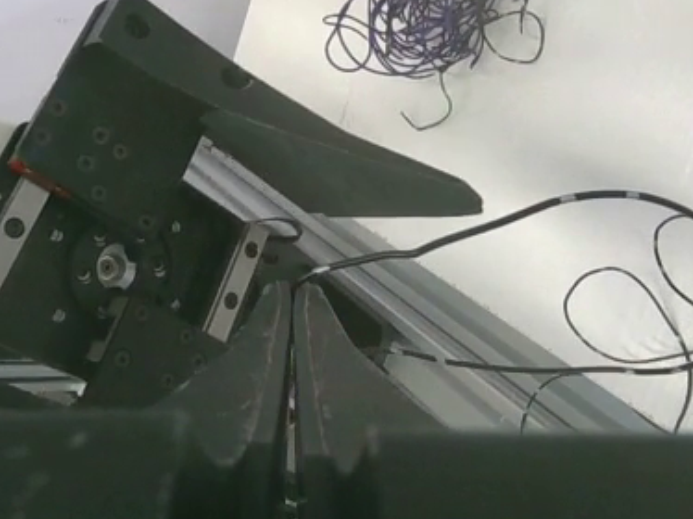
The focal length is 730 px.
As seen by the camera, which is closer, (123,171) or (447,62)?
(123,171)

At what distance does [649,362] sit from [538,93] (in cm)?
16.8

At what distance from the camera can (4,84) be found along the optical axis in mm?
667

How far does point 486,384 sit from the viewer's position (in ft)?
1.491

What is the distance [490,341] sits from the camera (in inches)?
17.87

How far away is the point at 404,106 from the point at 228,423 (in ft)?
1.542

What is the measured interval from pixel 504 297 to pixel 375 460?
425 mm

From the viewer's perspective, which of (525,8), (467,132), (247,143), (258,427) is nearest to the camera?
(258,427)

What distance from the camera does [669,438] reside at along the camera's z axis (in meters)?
0.036

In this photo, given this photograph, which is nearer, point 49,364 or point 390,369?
point 49,364

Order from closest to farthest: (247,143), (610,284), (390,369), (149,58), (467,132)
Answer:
(149,58) → (247,143) → (610,284) → (467,132) → (390,369)

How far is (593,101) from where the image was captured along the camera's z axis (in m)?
0.410

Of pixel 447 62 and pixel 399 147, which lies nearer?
pixel 447 62

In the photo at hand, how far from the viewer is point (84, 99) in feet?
0.644

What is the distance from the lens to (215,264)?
0.237 m

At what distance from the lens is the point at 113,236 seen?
20.9 centimetres

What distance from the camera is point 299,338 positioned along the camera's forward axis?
0.110 m

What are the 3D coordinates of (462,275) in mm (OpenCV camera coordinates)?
(74, 10, 476)

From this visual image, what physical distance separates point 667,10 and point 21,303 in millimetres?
348

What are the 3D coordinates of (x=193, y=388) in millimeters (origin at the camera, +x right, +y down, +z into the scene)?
(-19, 16, 90)

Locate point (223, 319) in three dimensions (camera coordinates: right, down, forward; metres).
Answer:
(-0.040, 0.019, 0.231)

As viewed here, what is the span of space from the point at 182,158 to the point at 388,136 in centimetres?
33.8

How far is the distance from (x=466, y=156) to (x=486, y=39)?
0.247ft
